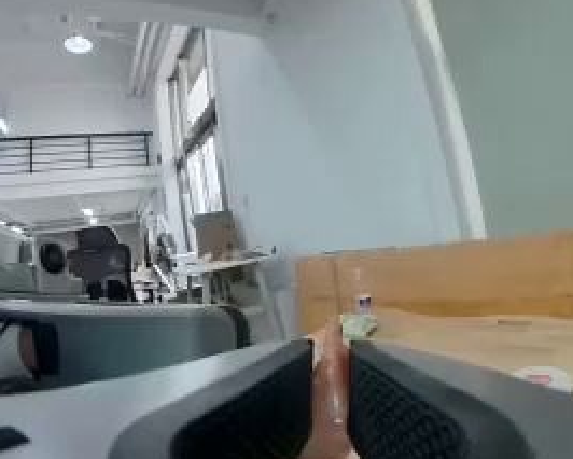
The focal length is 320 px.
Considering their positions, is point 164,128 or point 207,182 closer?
point 207,182

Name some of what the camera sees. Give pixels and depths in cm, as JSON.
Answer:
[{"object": "pinkish-orange shrimp", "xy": [324, 423], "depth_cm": 10.8}]

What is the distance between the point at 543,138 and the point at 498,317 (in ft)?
2.289

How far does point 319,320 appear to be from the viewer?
1947 mm

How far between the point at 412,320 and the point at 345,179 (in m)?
0.825

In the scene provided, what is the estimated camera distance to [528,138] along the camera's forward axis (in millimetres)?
1013

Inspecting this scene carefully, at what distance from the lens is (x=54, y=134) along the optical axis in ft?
19.007

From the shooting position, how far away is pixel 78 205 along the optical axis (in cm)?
631.0

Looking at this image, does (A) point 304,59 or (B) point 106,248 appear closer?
(A) point 304,59

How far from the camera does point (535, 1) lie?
84.5cm

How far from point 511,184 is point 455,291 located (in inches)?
19.59

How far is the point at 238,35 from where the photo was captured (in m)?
2.650

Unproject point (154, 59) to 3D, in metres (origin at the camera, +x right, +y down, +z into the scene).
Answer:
(-2.634, -3.165, 5.638)

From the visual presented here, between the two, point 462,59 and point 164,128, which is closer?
point 462,59

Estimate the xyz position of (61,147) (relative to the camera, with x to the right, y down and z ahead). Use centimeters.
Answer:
(-459.4, -151.5, 595.8)

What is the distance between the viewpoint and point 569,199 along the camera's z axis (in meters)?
0.922

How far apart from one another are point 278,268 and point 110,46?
20.951ft

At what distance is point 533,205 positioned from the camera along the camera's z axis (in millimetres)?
1048
